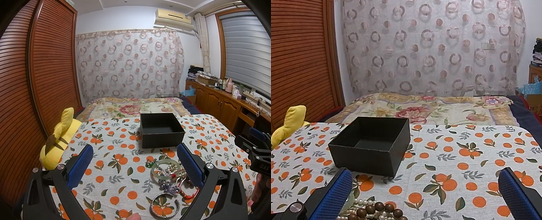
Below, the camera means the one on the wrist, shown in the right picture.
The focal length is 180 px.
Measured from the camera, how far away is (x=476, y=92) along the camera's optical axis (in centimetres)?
214.6

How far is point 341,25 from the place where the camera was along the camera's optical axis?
2.153 m

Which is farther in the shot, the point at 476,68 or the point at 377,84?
the point at 377,84

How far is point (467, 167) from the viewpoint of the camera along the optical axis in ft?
0.987

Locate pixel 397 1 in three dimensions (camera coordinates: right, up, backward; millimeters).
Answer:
(-141, 1337, -1937)

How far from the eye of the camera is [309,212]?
65 millimetres

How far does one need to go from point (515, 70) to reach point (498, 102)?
932 mm

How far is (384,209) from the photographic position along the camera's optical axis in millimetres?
220

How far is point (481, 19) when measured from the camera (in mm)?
1808

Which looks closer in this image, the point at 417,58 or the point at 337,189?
the point at 337,189

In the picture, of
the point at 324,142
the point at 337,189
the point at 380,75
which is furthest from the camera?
the point at 380,75

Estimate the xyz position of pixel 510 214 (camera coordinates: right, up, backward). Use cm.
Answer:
(14.2, -14.7, -18.9)

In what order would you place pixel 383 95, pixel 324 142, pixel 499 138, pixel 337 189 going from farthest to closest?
pixel 383 95, pixel 324 142, pixel 499 138, pixel 337 189

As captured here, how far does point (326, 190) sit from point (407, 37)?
220.3 cm

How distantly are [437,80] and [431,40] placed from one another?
51.4 cm

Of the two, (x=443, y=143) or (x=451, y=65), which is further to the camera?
(x=451, y=65)

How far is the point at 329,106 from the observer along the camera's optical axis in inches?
54.31

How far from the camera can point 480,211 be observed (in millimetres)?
209

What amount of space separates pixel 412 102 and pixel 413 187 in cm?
123.7

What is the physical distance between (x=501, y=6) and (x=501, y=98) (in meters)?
1.230

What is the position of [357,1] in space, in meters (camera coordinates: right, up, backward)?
(-0.681, 1.437, -2.002)

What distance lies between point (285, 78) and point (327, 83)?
46.4cm

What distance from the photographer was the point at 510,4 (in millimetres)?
1630
